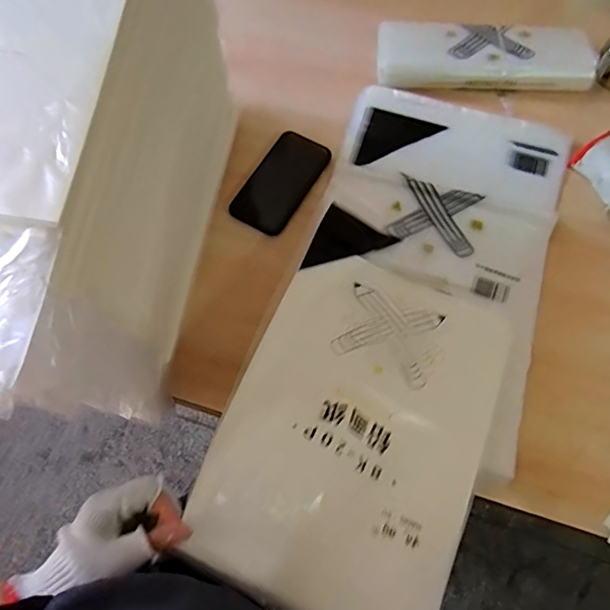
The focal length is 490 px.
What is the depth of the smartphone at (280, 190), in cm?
64.8
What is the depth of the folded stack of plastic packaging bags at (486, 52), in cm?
69.0
